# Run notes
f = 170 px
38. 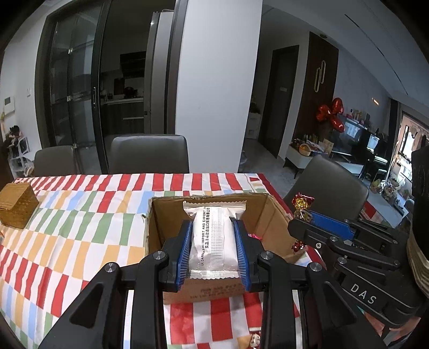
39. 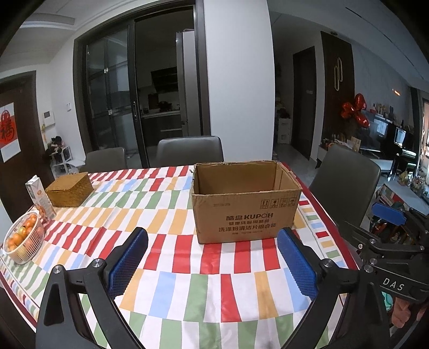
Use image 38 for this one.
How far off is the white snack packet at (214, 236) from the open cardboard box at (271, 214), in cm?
23.9 cm
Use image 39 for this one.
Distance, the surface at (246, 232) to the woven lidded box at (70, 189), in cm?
67.1 cm
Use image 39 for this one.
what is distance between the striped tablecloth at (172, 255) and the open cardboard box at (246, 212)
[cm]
19.9 cm
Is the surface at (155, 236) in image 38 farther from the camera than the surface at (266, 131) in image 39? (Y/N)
N
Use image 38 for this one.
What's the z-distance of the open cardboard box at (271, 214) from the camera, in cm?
31.0 cm
